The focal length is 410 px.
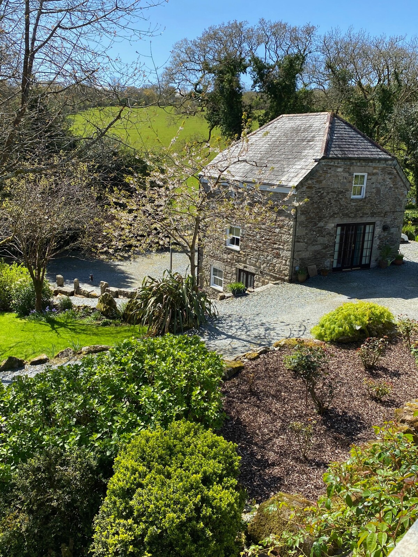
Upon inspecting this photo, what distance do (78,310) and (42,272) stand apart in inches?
75.9

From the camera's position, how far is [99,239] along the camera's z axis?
16.6 m

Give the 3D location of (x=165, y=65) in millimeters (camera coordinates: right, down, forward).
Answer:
(-719, -3497, 6770)

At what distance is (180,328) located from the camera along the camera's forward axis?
35.6 ft

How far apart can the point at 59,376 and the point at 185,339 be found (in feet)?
6.41

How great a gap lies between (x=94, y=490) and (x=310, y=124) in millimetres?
16668

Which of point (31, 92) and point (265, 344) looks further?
point (265, 344)

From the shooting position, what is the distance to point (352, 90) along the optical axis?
109 feet

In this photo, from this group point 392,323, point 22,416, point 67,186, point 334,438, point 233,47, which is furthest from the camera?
point 233,47

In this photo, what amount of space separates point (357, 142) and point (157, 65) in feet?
41.8

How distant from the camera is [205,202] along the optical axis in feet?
37.8

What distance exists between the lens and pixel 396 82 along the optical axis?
1235 inches

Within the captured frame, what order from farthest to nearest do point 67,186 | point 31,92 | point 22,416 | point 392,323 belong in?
point 67,186 > point 392,323 > point 31,92 > point 22,416

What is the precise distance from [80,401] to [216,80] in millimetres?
33165

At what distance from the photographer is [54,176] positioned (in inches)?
446

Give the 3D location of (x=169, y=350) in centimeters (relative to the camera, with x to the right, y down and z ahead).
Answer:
(-57, 103, 588)

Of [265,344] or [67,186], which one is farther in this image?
[67,186]

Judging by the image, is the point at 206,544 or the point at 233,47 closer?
the point at 206,544

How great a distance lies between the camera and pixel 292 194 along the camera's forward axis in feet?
48.4

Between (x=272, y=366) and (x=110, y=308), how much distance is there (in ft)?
22.2

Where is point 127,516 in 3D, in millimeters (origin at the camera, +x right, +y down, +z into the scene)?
(-675, 1970, 3402)

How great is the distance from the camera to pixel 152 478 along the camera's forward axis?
142 inches

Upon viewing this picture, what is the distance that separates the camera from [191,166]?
12.7 m
